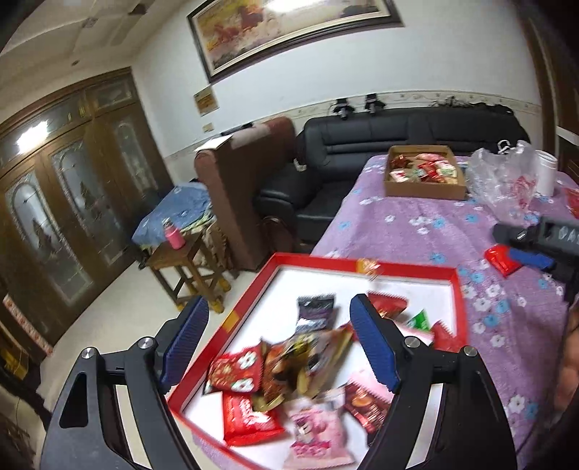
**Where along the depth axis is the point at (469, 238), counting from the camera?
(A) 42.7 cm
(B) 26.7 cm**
B

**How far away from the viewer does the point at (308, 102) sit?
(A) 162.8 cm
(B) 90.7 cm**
A

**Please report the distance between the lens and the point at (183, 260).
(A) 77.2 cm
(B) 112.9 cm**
B

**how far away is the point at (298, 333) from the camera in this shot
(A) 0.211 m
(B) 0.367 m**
A

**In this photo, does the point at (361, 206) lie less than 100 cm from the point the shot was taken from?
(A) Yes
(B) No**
A

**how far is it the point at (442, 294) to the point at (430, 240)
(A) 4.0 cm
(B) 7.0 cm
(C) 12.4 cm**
C

